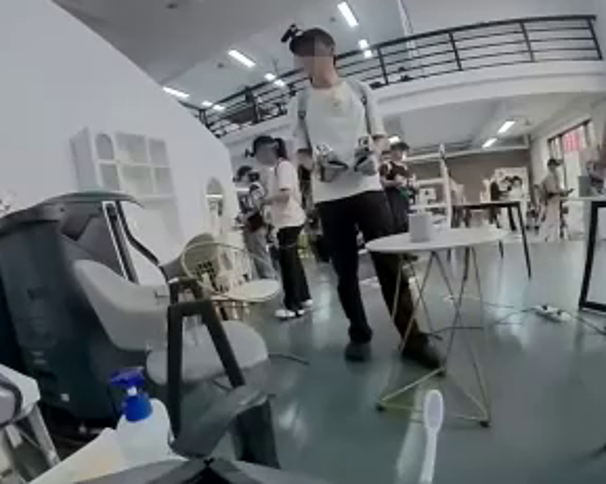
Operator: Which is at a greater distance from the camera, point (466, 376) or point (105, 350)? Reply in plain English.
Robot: Out of point (466, 376) and point (105, 350), the one further from the camera is point (466, 376).
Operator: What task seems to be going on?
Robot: People wearing head-mounted gear seem to be using hand-held devices in a large furnished room, perhaps to record demonstrations.
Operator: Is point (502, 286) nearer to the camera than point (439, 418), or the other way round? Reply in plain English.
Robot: Comparing point (439, 418) with point (502, 286), the nearer to the camera is point (439, 418).
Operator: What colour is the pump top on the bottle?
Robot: The pump top is blue.
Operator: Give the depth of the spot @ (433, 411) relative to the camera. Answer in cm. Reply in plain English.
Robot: The distance from the camera to the spot @ (433, 411) comes out to 24 cm.
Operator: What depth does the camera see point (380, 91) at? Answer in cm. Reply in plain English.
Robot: Point (380, 91) lies at roughly 525 cm from the camera.
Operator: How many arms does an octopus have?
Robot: Eight
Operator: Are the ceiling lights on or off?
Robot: On
